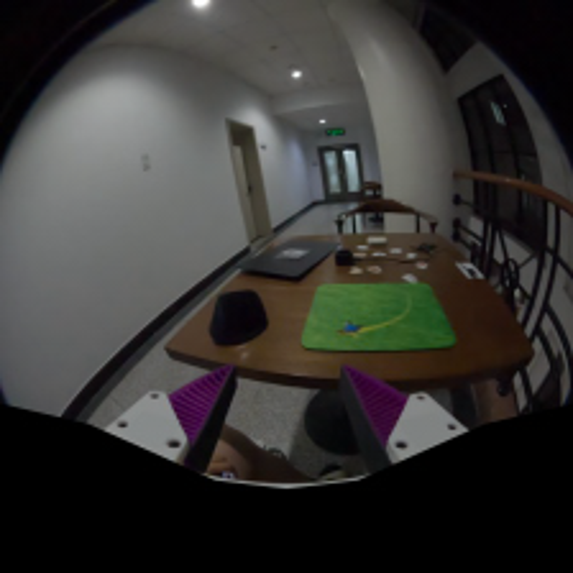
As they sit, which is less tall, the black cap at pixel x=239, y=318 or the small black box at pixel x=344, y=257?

The small black box.

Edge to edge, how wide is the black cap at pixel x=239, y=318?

Approximately 0.090 m.

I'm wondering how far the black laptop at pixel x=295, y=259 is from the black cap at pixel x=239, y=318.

Approximately 0.329 m.

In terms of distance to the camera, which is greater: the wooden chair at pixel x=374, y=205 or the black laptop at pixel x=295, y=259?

The wooden chair.

